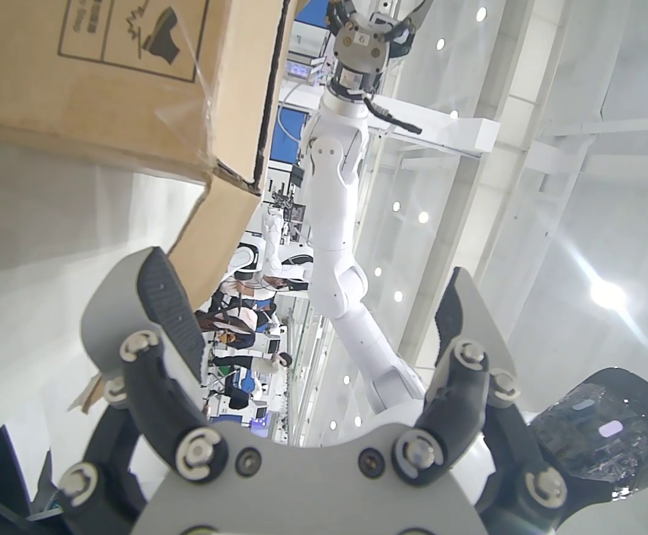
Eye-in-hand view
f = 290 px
(1) need distance the torn tape at [188, 112] to the surface at [40, 100]
[meters] A rough figure will do.
Solution: 0.05 meters.
(2) Find the depth of the torn tape at [188, 112]. [meters] A rough figure will do.
Solution: 0.10 meters.
(3) Depth to the surface at [337, 480], please. [meters] A rough figure will do.
Solution: 0.06 meters.
(4) depth from camera for the surface at [177, 407]
[meters] A rough figure will do.
Solution: 0.07 meters.
(5) how far the surface at [337, 480] from the surface at [132, 21]
[meters] A rough figure will do.
Solution: 0.15 meters.
(6) So how far away from us is the surface at [142, 89] in this picture? [meters] A rough figure will do.
Solution: 0.09 meters.
